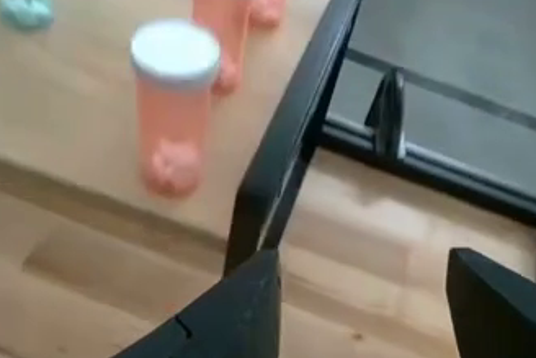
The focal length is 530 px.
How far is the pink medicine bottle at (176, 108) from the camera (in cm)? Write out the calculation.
True size ≈ 2.3 cm
Endpoints: (138, 108), (209, 108)
Size in pixels = 209 − 138 = 71 px
Distance from the camera = focal length × true size / size in pixels = 530 × 2.3 / 71 = 17.2 cm
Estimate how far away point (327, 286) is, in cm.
36.7
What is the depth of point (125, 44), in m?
0.245
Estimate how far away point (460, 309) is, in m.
0.098
